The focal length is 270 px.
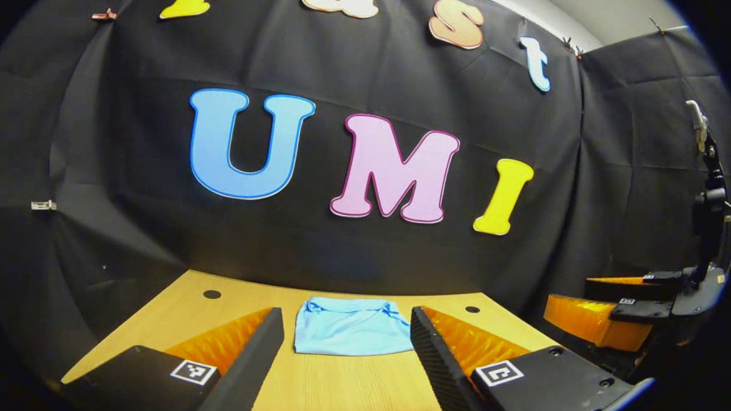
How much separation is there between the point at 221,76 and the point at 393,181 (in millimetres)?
594

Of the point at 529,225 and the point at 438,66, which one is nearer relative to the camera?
the point at 438,66

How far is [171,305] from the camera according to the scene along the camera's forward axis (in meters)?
0.49

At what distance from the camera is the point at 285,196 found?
2.240ft

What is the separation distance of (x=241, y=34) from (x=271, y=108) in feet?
0.97

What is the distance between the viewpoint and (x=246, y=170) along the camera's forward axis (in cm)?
63.2

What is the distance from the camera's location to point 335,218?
0.73 meters

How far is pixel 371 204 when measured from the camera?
736 mm

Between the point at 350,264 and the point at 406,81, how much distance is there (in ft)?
2.10

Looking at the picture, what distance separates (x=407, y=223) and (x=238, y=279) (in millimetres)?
574

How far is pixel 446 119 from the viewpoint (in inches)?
28.35

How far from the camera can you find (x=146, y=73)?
0.49 m

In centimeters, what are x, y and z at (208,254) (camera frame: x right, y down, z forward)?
(-47.8, 17.8, 69.3)

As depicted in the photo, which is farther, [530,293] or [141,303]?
[530,293]

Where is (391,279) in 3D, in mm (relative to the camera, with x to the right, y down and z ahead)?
(85, 274, 825)

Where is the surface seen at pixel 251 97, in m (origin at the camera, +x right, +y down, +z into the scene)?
(-0.298, -0.324, 0.597)

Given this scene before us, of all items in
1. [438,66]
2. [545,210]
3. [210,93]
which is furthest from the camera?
[545,210]

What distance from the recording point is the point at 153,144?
55.0cm

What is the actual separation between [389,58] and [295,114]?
33.2 cm

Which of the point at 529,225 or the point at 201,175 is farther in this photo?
the point at 529,225

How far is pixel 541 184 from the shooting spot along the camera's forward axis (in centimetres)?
84.3

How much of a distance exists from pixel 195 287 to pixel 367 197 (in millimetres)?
598

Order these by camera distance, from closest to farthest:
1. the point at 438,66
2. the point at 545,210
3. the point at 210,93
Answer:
the point at 210,93, the point at 438,66, the point at 545,210
